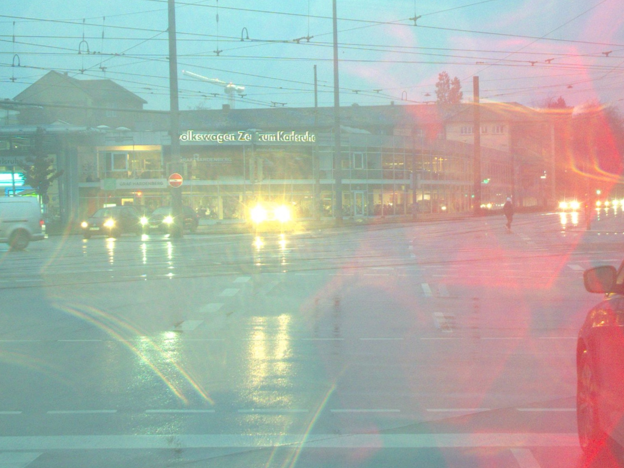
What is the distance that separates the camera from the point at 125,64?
5998 centimetres

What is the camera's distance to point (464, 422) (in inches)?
404

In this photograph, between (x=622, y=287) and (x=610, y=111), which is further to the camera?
(x=610, y=111)

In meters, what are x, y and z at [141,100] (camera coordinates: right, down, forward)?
(-7.21, -5.64, 60.16)

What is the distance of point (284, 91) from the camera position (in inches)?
2379

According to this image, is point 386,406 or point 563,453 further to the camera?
point 386,406

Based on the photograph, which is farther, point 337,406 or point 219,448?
point 337,406

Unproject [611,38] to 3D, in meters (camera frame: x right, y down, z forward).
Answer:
(2.86, -1.85, 13.62)

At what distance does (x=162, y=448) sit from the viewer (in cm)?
916

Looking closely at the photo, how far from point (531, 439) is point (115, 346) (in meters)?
51.5

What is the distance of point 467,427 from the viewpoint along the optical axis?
10.0 m

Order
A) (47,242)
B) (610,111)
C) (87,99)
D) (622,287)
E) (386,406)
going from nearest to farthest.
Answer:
(622,287)
(386,406)
(610,111)
(47,242)
(87,99)

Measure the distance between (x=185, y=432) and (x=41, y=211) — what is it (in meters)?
40.7

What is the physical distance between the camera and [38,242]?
4926 cm

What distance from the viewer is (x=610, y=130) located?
44.6 ft

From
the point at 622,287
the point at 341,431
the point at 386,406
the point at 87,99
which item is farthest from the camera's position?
the point at 87,99

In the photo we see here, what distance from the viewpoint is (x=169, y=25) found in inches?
2359

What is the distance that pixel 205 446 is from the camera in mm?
9090

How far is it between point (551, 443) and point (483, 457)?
622 mm

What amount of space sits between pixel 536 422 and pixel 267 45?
50913 millimetres

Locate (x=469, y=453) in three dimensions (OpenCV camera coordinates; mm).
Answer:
(999, 1388, 9053)

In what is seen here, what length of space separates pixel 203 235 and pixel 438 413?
50173 millimetres

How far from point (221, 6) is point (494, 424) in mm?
51149
